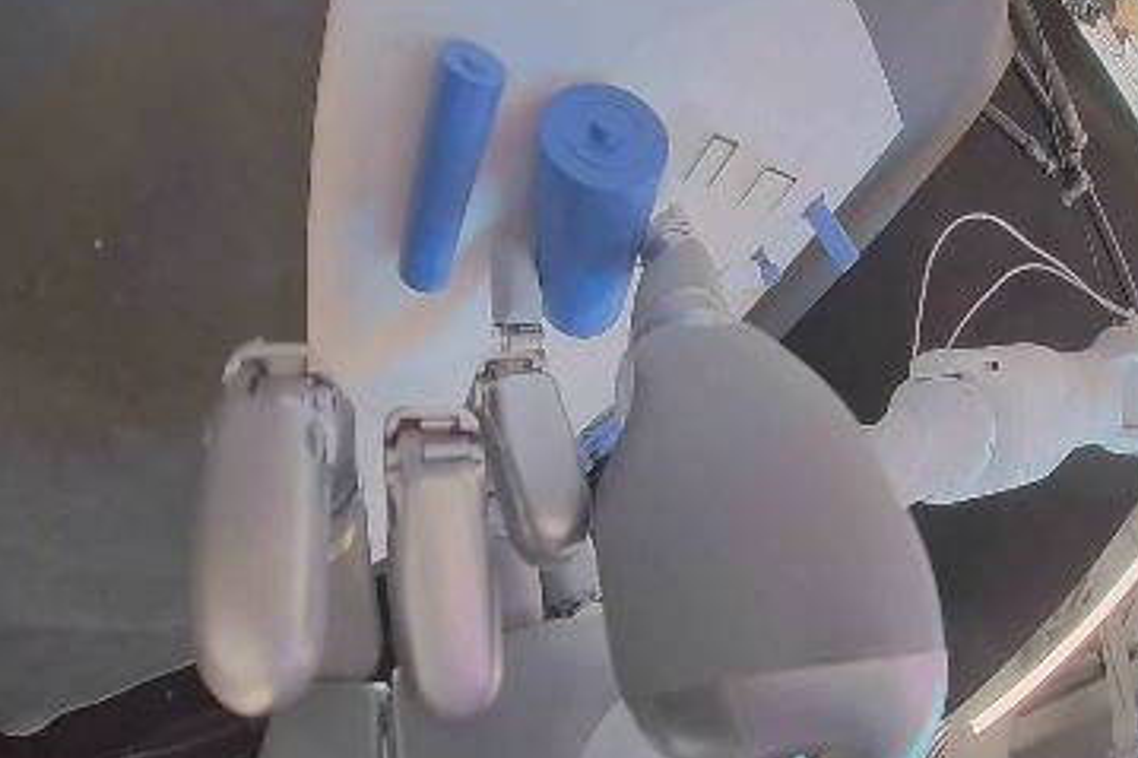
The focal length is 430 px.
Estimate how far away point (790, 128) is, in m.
0.183
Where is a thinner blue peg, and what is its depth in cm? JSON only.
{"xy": [451, 169], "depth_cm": 8.1}
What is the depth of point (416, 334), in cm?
13.6
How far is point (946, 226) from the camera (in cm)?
57.9
